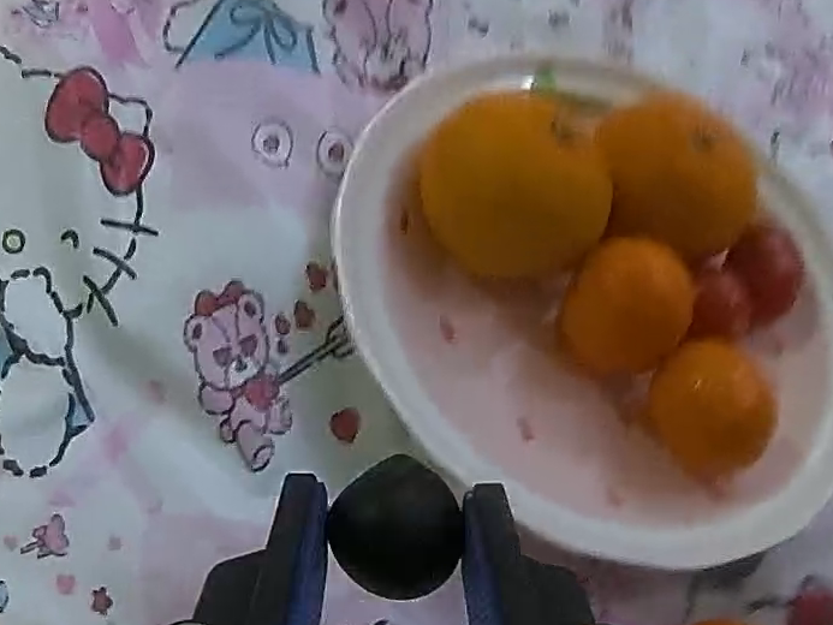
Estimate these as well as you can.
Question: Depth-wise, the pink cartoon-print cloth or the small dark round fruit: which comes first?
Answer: Of the small dark round fruit and the pink cartoon-print cloth, the one nearer the lens is the small dark round fruit.

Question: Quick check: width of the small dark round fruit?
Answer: A gripper closing on the small dark round fruit needs an opening of about 2.1 cm.

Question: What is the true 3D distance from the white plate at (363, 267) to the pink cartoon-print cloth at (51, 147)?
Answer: Measured point to point, the white plate and the pink cartoon-print cloth are 10.6 cm apart.

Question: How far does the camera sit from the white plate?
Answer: The white plate has a depth from the camera of 21.2 cm.

